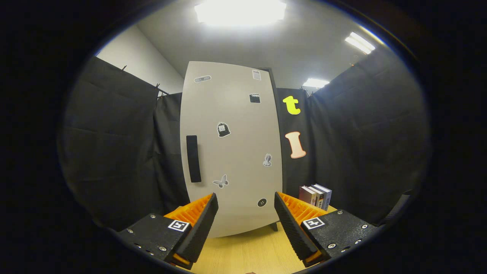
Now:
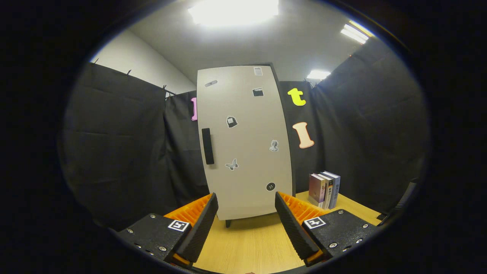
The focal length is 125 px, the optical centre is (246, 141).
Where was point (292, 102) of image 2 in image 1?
[286, 110]
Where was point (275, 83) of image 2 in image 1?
[272, 90]
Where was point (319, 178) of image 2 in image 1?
[310, 191]
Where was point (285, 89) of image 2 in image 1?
[281, 96]
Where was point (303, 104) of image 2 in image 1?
[297, 112]
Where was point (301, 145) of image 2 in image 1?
[293, 155]
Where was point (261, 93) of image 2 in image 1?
[257, 100]
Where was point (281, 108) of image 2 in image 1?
[276, 116]
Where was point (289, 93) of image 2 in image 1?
[284, 100]
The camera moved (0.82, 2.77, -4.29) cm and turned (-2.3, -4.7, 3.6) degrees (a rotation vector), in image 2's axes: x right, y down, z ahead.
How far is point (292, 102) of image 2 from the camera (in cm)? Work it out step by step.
Same point in image 1: (286, 110)
Lens distortion: too large to triangulate
Depth ≈ 112.5 cm
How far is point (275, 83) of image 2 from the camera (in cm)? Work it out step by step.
Same point in image 1: (272, 90)
Lens distortion: too large to triangulate
Depth ≈ 46.9 cm
